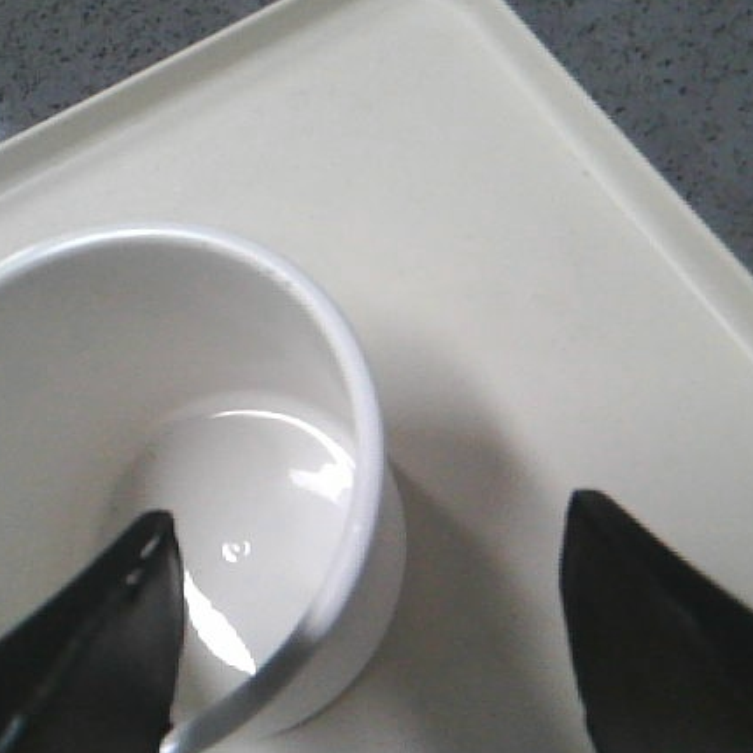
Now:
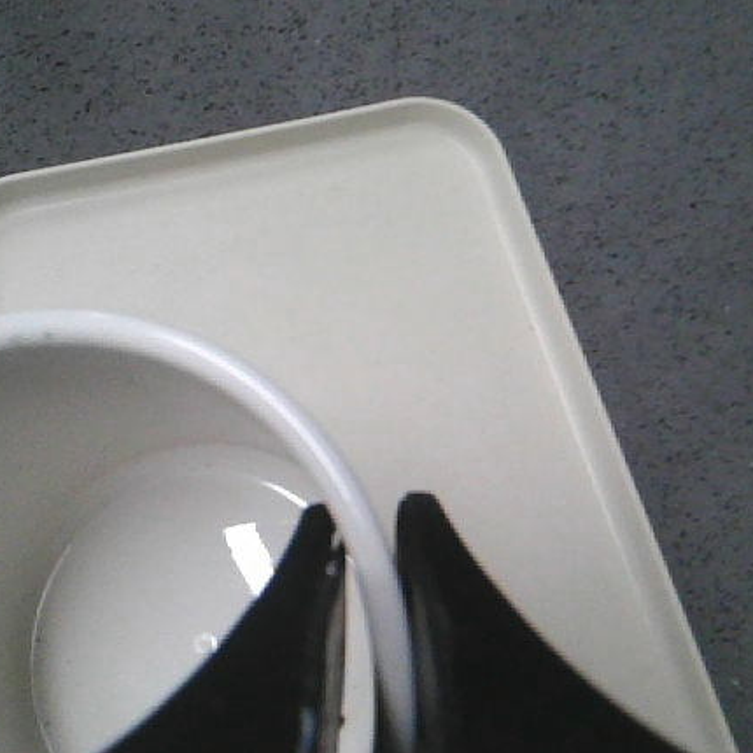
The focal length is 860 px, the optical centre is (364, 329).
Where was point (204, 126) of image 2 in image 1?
[133, 76]
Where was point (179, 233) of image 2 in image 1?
[129, 197]
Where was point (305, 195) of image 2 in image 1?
[266, 111]
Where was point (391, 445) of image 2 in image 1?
[447, 365]
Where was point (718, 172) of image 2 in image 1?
out of view
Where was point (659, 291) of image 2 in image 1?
[740, 85]
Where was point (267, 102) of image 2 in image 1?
[198, 29]
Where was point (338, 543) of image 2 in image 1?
on the gripper
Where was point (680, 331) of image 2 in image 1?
out of view
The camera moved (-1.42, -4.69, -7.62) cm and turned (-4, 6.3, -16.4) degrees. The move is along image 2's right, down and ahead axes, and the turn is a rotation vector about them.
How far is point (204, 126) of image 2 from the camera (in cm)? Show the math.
Match in image 1: (133, 76)
Lens distortion: small
Corrected for the turn = (133, 76) rotated by (4, -6.3, 16.4) degrees = (118, -72)
Parallax in y = -72 - 126 = -198 px
Pixels from centre = -72 - 329 = -401 px
Depth = (focal length * move down - pixels from centre * move ahead) / parallax = (860 * (-4.69) - (-401) * (-7.62)) / (-198) = (-4033.4 - 3055.62) / (-198) = -7089.02 / (-198) = 35.8 cm
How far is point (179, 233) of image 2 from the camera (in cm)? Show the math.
Match in image 1: (129, 197)
Lens distortion: small
Corrected for the turn = (129, 197) rotated by (4, -6.3, 16.4) degrees = (79, 51)
Parallax in y = 51 - 233 = -182 px
Pixels from centre = 51 - 329 = -278 px
Depth = (focal length * move down - pixels from centre * move ahead) / parallax = (860 * (-4.69) - (-278) * (-7.62)) / (-182) = (-4033.4 - 2118.36) / (-182) = -6151.76 / (-182) = 33.8 cm
